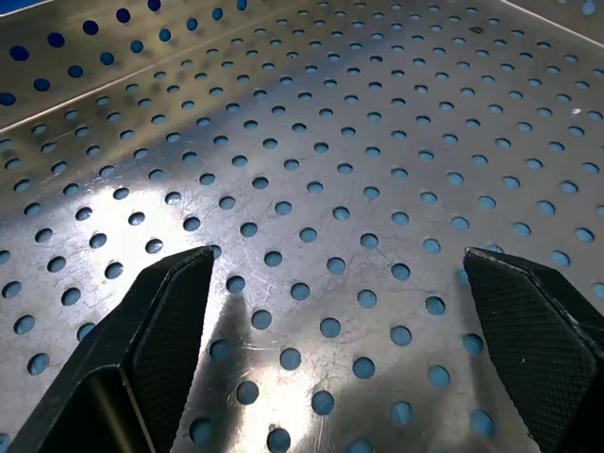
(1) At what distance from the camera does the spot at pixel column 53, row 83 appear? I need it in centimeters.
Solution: 16.2cm
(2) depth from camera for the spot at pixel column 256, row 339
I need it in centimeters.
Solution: 11.1cm
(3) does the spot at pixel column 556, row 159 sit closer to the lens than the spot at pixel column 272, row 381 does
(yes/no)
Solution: No
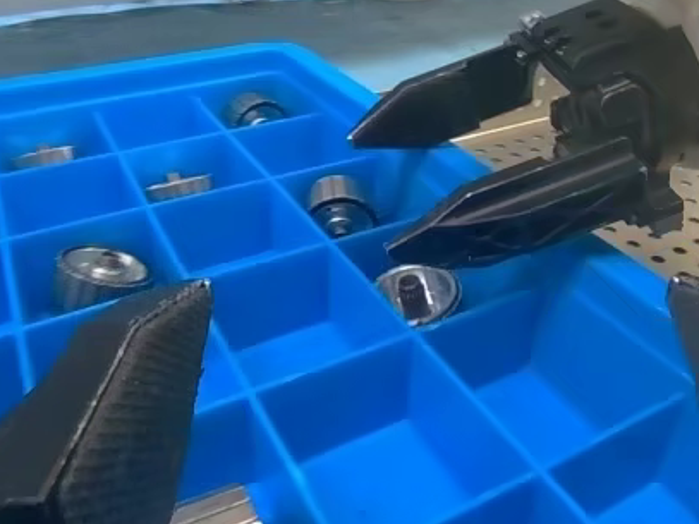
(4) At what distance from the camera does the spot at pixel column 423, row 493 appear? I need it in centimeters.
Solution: 19.3cm
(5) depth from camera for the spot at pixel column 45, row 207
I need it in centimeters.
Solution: 29.0cm
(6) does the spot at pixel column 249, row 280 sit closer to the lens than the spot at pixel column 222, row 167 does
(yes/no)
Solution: Yes
